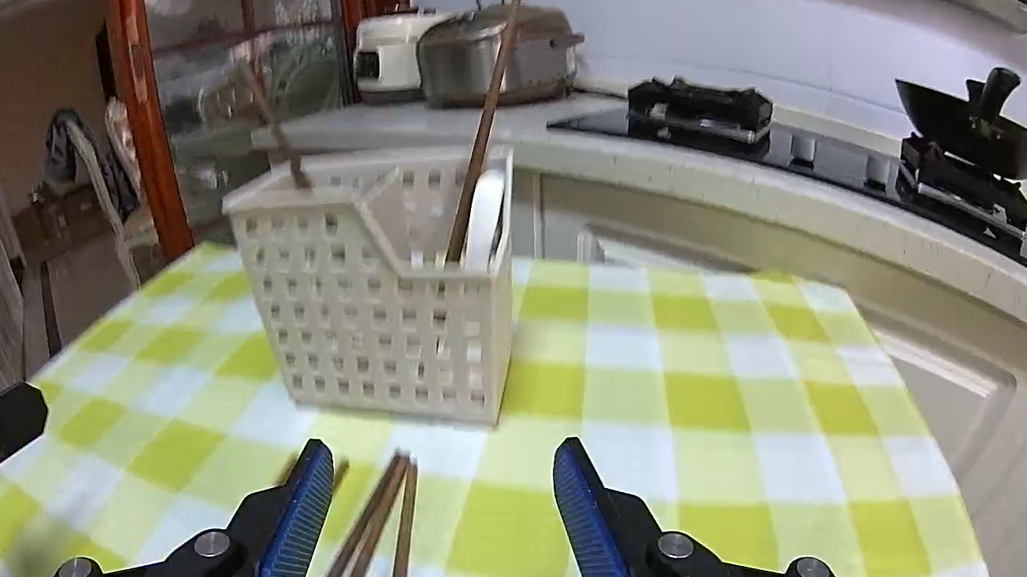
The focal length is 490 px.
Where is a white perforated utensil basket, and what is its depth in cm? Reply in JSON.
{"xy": [382, 315], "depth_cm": 26.3}
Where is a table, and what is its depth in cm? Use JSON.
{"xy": [792, 442], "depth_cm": 24.4}
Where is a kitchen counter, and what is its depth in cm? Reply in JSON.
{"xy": [714, 160], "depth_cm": 45.8}
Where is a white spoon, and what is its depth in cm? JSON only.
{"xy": [487, 222], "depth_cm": 26.9}
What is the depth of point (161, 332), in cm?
43.3
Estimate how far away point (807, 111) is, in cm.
70.0
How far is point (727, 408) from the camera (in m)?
0.279
